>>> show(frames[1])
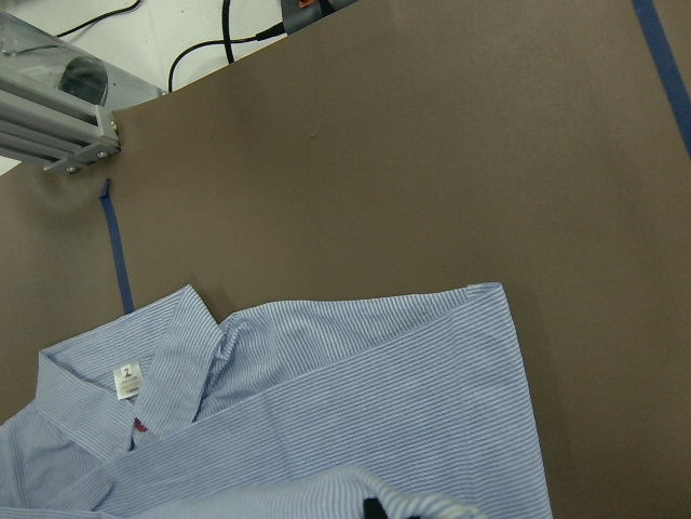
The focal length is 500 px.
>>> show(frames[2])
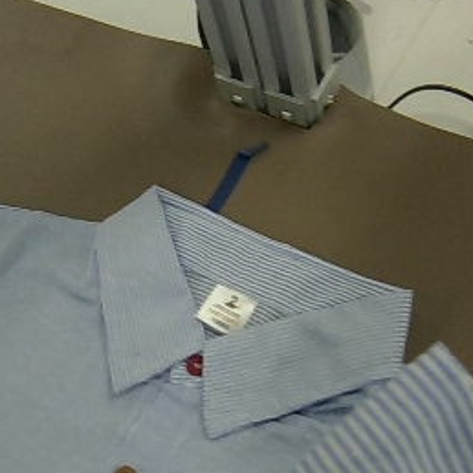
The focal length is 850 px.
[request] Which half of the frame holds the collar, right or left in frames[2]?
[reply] right
